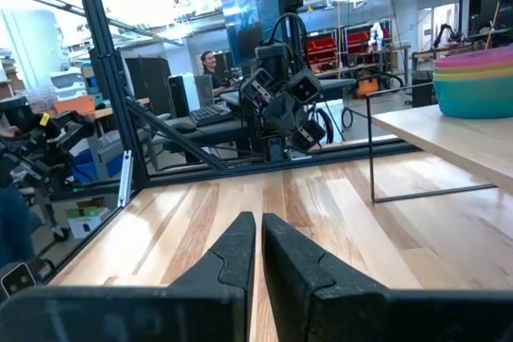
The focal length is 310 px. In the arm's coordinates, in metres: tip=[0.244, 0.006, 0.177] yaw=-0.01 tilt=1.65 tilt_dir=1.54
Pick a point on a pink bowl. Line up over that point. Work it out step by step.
Pink bowl: at (509, 53)
Where the gripper would land: below the image
Error right in the image: about 0.301 m
Error up in the image: about 0.254 m
Image right, in the arm's axes = (cos(yaw), sin(yaw)) = (cos(-0.01), sin(-0.01)) = (1.000, -0.010)
Image up, in the arm's axes = (-sin(yaw), cos(yaw)) = (0.010, 1.000)
Move = error right * image right + error up * image up = 0.301 * (1.000, -0.010) + 0.254 * (0.010, 1.000) = (0.304, 0.251) m
New position = tip + move = (0.244, 0.006) + (0.304, 0.251) = (0.548, 0.257) m
Length of the move = sqrt(0.304^2 + 0.251^2) = 0.394 m
Already lined up (within 0.02 m)? 0.394 >= 0.02, so no
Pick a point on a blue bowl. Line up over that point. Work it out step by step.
Blue bowl: at (490, 98)
Where the gripper would land: below the image
Error right in the image: about 0.280 m
Error up in the image: about 0.248 m
Image right, in the arm's axes = (cos(yaw), sin(yaw)) = (cos(-0.01), sin(-0.01)) = (1.000, -0.010)
Image up, in the arm's axes = (-sin(yaw), cos(yaw)) = (0.010, 1.000)
Move = error right * image right + error up * image up = 0.280 * (1.000, -0.010) + 0.248 * (0.010, 1.000) = (0.282, 0.245) m
New position = tip + move = (0.244, 0.006) + (0.282, 0.245) = (0.526, 0.251) m
Length of the move = sqrt(0.282^2 + 0.245^2) = 0.374 m
Already lined up (within 0.02 m)? 0.374 >= 0.02, so no
